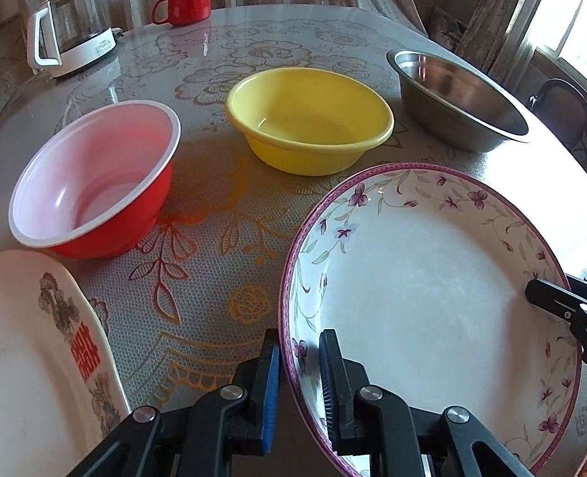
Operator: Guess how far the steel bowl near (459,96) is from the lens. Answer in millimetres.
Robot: 266 millimetres.
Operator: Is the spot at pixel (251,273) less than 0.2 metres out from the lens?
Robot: Yes.
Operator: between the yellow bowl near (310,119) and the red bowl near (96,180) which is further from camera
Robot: The yellow bowl.
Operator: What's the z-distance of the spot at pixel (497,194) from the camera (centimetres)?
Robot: 16.6 centimetres.
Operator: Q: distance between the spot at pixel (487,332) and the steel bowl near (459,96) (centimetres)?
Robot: 27.3 centimetres.
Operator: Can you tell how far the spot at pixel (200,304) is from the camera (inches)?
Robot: 5.4 inches.
